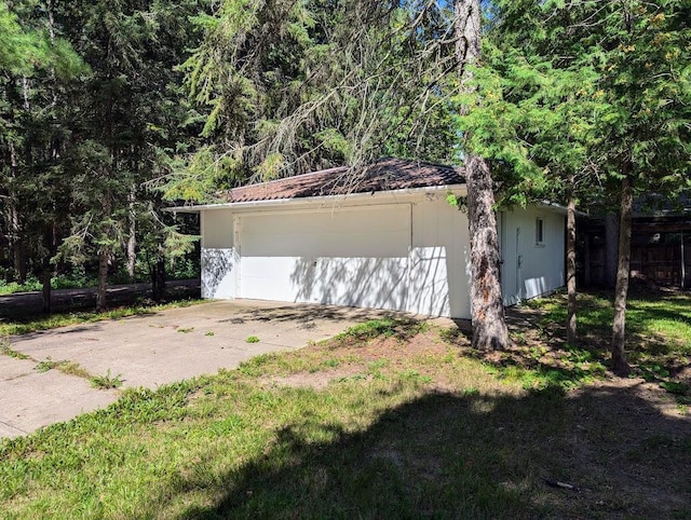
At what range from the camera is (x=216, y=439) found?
3621mm

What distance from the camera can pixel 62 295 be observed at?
15.4 metres

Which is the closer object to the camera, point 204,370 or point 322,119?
point 204,370

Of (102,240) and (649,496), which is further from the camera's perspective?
(102,240)

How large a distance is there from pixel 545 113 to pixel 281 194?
802 centimetres

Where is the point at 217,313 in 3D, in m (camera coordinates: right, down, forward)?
(-2.80, 1.17, 10.20)

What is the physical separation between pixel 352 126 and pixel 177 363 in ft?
15.9

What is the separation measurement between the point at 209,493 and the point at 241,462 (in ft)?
1.32

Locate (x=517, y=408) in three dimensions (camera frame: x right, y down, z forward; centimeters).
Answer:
(157, 135, 425)

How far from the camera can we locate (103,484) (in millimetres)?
2959

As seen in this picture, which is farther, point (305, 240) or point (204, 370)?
point (305, 240)

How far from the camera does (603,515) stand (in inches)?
104

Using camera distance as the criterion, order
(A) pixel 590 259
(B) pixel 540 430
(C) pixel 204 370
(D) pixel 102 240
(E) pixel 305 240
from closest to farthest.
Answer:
(B) pixel 540 430 < (C) pixel 204 370 < (D) pixel 102 240 < (E) pixel 305 240 < (A) pixel 590 259

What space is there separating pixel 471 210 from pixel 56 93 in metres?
11.4

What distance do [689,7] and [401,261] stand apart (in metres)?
6.53

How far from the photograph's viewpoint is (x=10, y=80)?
1116 centimetres

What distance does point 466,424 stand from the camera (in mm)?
3910

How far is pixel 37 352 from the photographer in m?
6.63

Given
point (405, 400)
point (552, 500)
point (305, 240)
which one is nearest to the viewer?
point (552, 500)

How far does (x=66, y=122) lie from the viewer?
9.90 metres

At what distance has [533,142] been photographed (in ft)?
16.0

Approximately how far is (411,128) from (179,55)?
11.3m

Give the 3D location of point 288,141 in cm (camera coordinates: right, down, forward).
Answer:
(-91, -190, 748)
